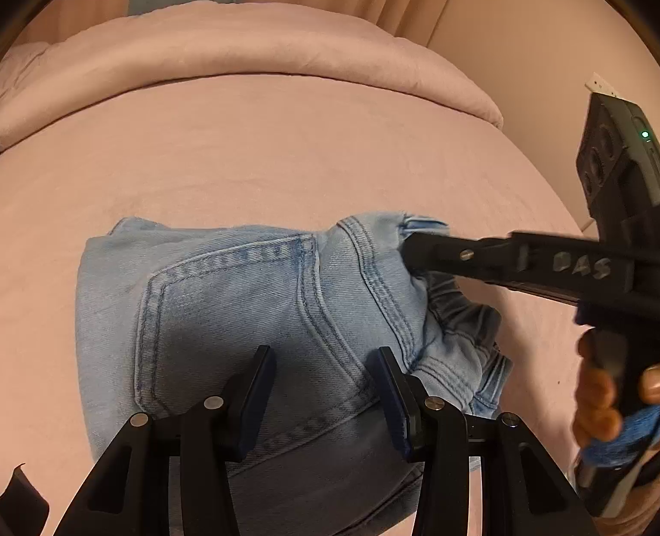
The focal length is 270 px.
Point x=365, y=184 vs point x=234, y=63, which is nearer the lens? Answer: point x=365, y=184
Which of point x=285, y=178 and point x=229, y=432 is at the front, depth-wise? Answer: point x=229, y=432
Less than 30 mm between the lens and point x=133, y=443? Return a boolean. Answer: False
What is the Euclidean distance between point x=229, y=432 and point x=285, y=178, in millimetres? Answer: 162
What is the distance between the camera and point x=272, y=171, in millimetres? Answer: 181
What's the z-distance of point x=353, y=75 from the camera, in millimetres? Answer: 344
